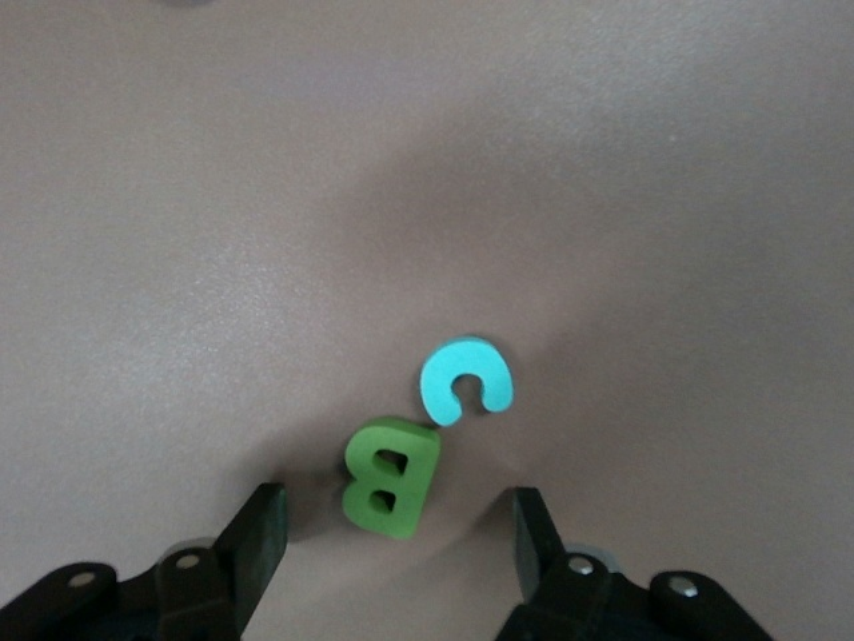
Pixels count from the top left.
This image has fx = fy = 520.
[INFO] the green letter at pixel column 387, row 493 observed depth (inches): 6.0
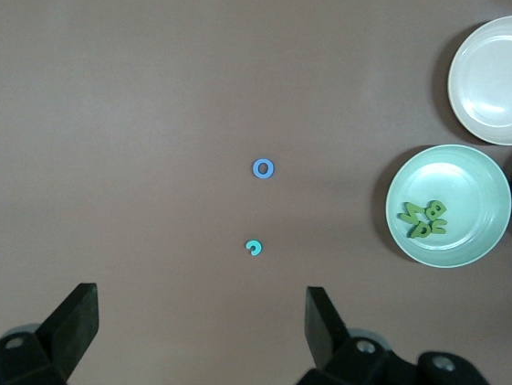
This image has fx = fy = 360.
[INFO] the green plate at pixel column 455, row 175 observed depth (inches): 22.6
